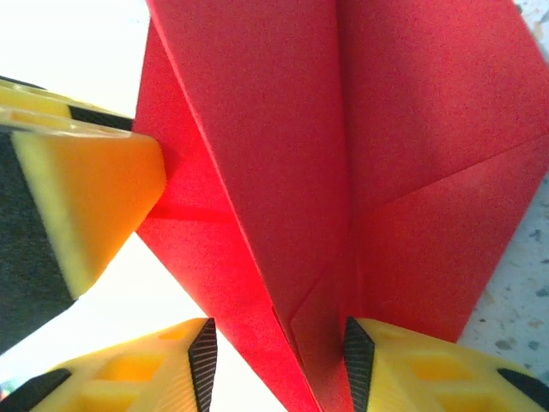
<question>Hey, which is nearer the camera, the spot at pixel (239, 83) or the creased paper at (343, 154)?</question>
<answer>The spot at pixel (239, 83).</answer>
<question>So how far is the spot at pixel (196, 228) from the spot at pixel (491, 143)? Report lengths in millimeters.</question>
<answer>~79 millimeters.</answer>
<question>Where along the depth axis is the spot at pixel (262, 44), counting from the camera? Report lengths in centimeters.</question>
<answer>~6.4 centimeters.</answer>
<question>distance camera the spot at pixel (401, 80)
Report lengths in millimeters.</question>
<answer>~82 millimeters.</answer>
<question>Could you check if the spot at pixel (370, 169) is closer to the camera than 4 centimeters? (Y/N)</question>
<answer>N.</answer>
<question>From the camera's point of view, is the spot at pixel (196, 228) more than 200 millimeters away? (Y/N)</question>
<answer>N.</answer>
